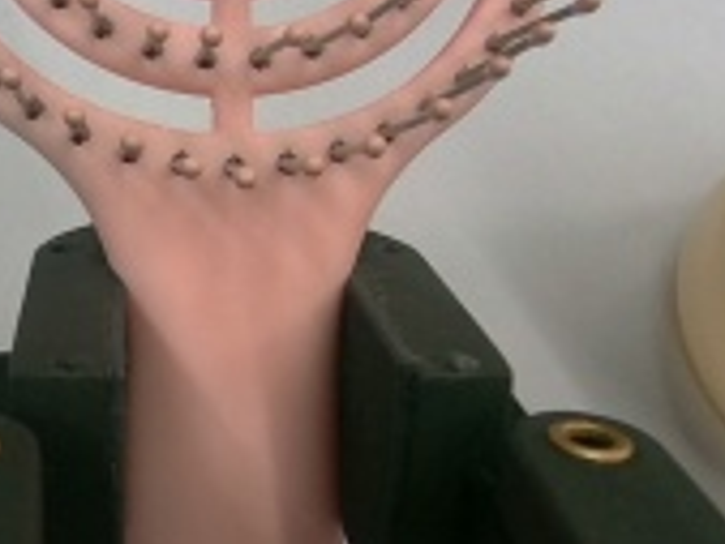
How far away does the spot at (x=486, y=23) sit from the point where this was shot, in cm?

Maybe 9.1 cm.

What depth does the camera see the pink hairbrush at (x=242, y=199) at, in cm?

Maybe 9.2 cm.

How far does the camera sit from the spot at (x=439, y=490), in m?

Roughly 0.083 m from the viewpoint.

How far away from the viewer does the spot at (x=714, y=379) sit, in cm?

22.0 cm from the camera.

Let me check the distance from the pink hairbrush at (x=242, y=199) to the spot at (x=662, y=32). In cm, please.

It comes to 23.9 cm.

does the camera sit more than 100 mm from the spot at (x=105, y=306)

no

